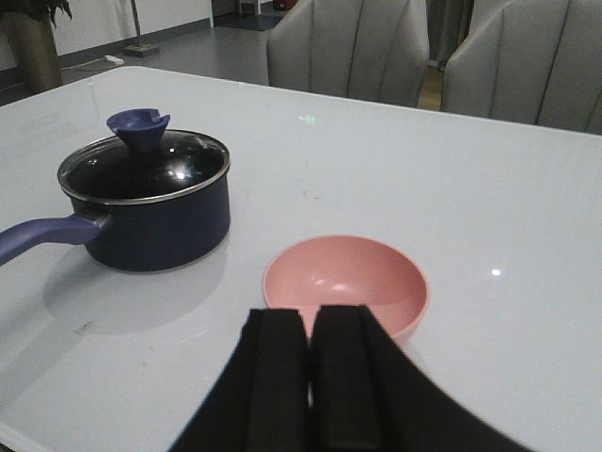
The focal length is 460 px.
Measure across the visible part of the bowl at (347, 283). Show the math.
Physical size: about 13.3 cm
Edge pixels: (263, 278), (428, 295)
Size in pixels = sqrt((428 - 263)^2 + (295 - 278)^2) = 166 px
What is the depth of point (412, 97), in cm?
124.9
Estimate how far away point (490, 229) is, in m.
0.54
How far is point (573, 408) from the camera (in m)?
0.34
